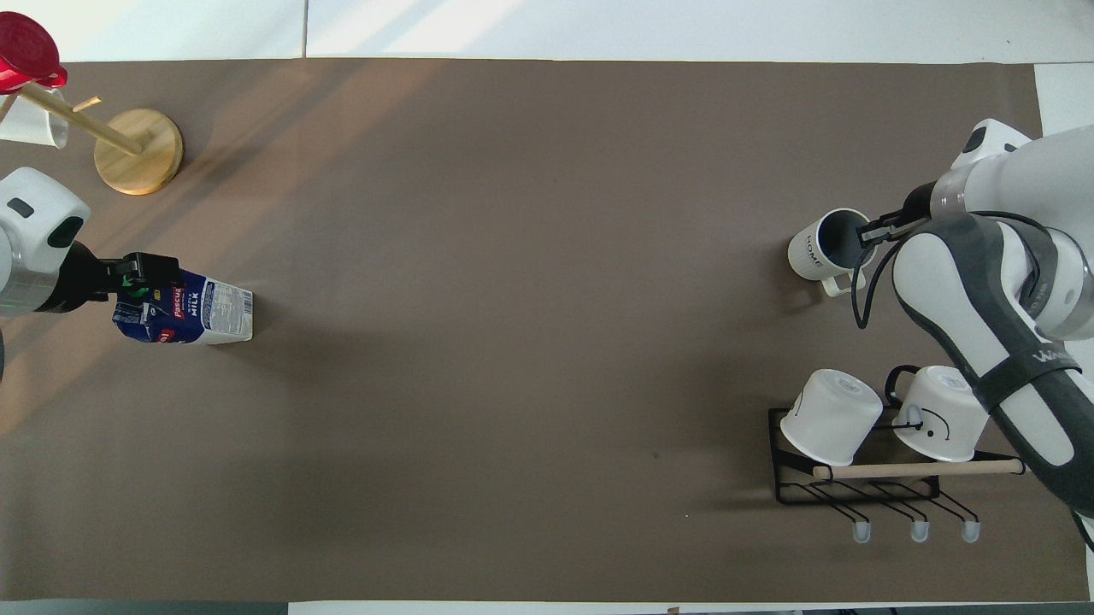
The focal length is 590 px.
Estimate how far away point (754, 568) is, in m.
0.814
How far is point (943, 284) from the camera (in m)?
0.460
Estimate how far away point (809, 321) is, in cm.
85.2
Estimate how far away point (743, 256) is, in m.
0.866
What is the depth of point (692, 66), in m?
0.900
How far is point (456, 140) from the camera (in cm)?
88.4
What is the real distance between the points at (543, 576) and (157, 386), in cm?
61.3
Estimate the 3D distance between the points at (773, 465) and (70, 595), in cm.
99.7
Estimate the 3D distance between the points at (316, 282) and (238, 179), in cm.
20.3
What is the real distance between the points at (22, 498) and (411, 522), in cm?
54.6
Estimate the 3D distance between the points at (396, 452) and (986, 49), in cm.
108.8
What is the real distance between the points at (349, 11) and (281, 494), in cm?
73.1
